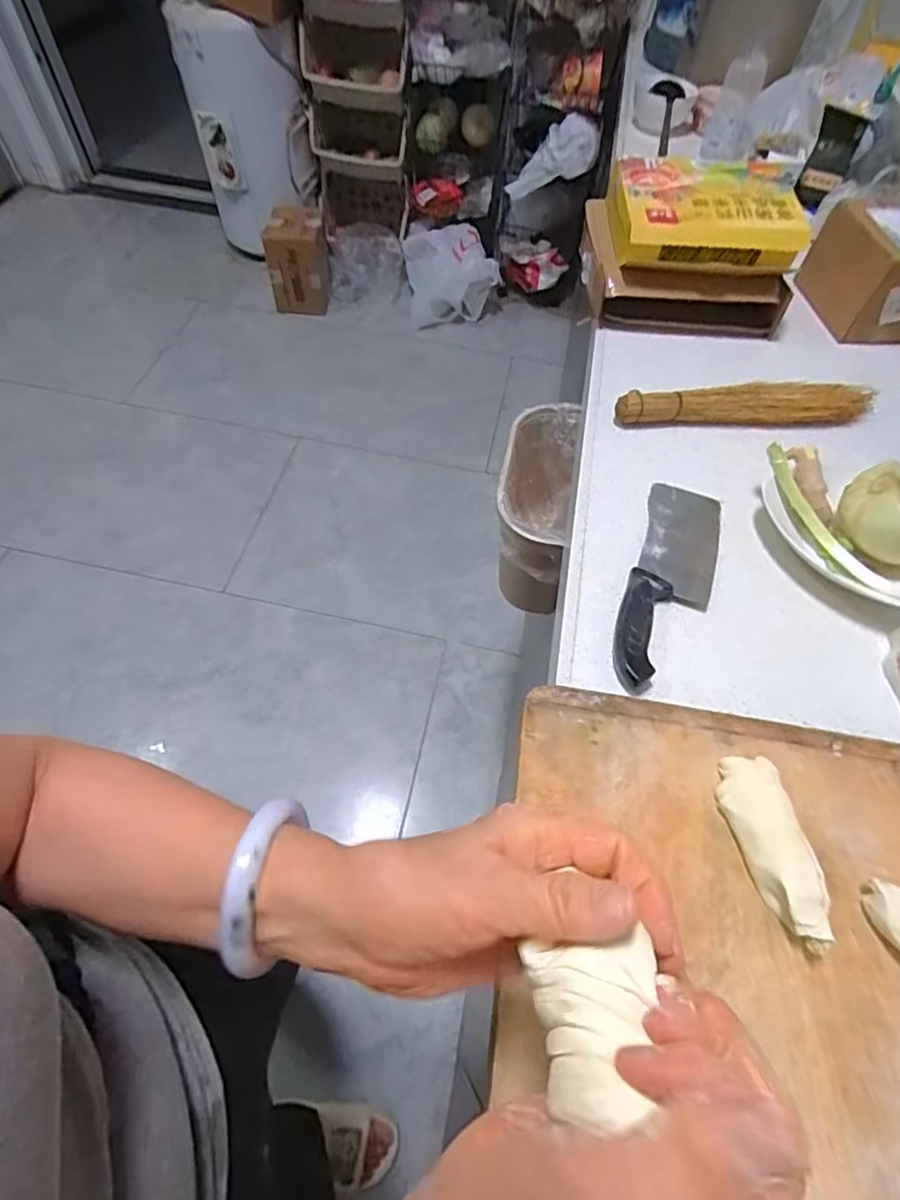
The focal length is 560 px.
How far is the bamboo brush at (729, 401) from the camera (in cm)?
72.6
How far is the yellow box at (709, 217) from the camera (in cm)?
80.0
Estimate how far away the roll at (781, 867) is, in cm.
42.2
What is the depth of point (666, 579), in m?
0.572
